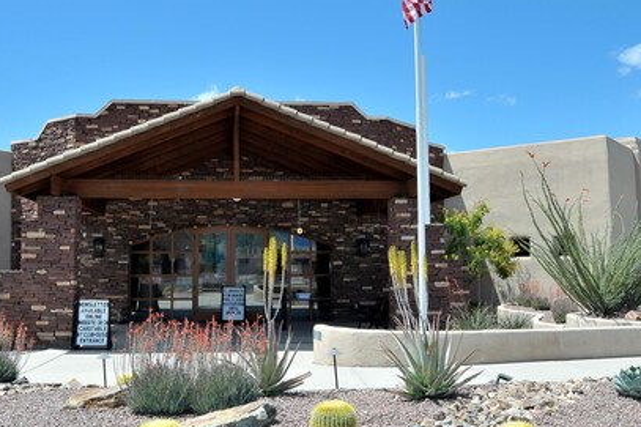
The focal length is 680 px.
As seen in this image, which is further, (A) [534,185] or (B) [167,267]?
(A) [534,185]

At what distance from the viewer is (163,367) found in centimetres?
739

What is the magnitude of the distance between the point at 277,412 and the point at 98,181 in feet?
23.6

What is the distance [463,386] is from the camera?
842cm

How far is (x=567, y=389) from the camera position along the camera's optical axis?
323 inches

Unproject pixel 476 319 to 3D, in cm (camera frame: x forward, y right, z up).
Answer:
(1243, 272, -184)

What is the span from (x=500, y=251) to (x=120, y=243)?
933 centimetres

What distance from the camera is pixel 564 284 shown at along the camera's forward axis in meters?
14.1

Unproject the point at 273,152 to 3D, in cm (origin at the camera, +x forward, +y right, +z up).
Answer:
(1552, -109, 141)

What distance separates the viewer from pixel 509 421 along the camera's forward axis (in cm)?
685

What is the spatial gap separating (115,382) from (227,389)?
8.66ft

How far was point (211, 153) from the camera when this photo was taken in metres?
15.9

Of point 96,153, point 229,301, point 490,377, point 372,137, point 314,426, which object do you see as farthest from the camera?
point 372,137

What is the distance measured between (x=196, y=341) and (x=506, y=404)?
3393mm

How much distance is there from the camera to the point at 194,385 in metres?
7.33

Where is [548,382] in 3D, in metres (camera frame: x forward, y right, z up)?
(9.04, 2.86, -2.11)

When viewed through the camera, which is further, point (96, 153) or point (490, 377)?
point (96, 153)

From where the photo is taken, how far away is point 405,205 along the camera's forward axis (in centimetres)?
1334

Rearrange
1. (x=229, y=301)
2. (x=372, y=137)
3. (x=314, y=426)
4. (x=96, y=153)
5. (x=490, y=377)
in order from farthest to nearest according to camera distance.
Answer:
(x=372, y=137), (x=229, y=301), (x=96, y=153), (x=490, y=377), (x=314, y=426)

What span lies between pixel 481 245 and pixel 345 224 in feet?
10.8

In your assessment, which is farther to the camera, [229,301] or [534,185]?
[534,185]

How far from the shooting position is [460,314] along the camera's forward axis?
12888mm

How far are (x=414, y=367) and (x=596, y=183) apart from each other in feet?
47.9
